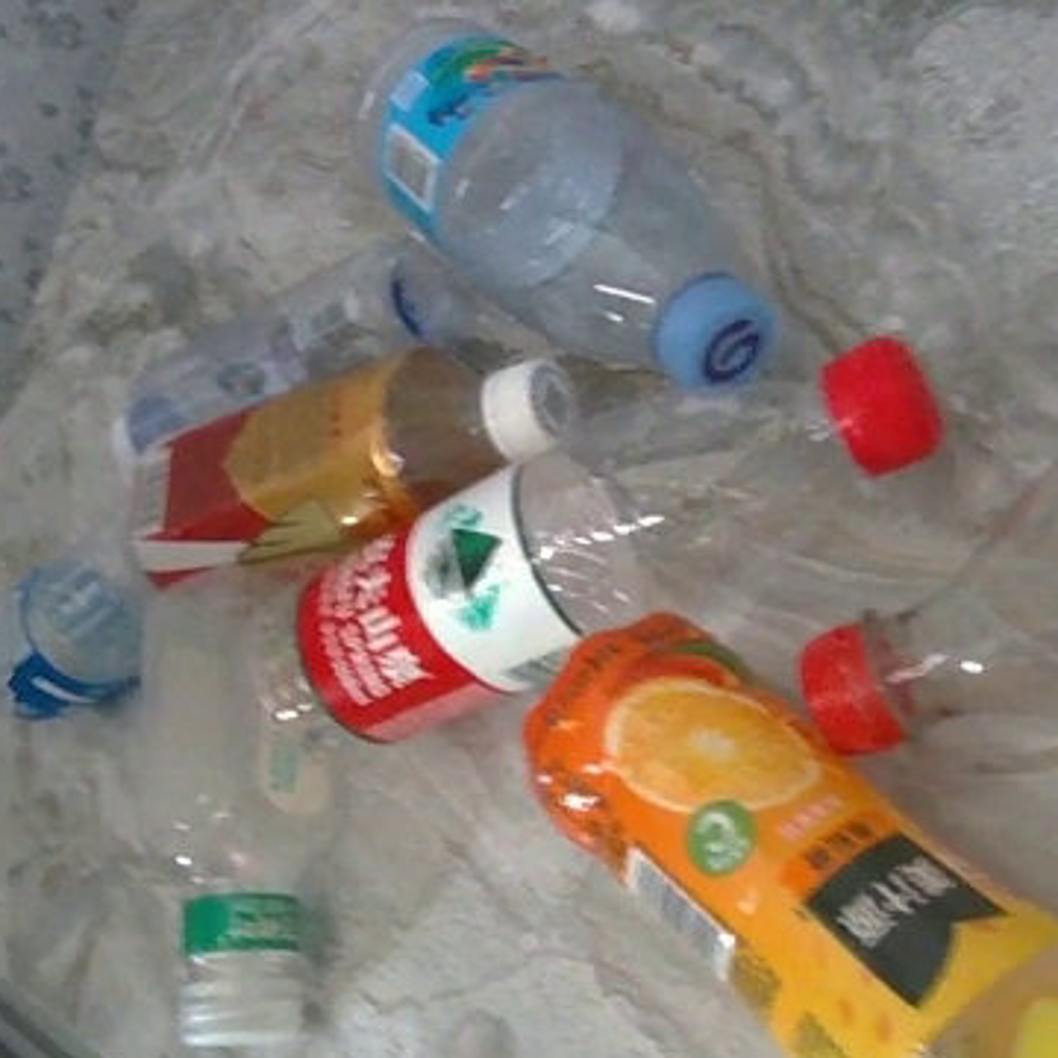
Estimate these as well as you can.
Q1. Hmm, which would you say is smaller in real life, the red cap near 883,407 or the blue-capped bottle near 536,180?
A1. red cap

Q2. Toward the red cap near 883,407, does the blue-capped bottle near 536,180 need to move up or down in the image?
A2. down

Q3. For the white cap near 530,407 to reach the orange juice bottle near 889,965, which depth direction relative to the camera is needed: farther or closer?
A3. closer

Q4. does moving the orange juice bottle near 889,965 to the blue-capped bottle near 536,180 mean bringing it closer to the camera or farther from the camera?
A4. farther

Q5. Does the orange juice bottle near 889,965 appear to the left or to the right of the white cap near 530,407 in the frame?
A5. right

